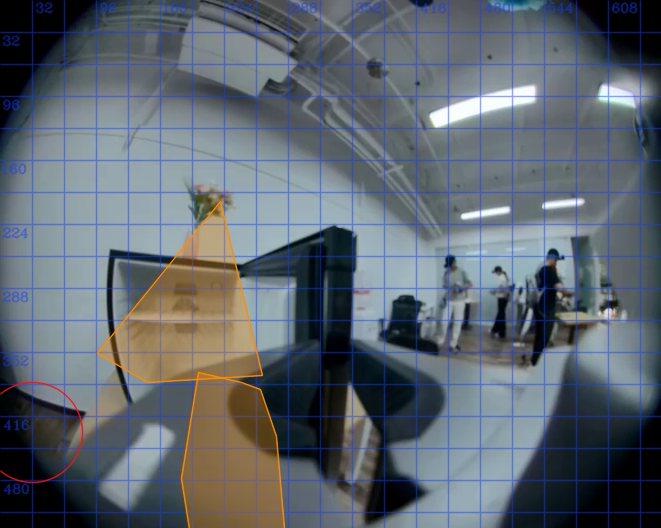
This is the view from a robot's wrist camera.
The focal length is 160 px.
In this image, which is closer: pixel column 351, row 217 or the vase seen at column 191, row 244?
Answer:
The vase seen at column 191, row 244.
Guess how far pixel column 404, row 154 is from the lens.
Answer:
2.48m.
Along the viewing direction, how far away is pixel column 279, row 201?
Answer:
1.35m.
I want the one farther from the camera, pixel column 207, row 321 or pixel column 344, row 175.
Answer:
Pixel column 344, row 175.
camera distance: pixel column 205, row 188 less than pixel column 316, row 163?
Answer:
Yes.
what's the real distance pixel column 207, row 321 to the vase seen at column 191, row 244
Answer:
0.28m.
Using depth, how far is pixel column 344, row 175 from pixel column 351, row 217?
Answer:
0.64m.
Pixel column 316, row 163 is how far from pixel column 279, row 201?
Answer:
0.81m.
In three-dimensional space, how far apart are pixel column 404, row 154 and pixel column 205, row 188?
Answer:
3.33m.
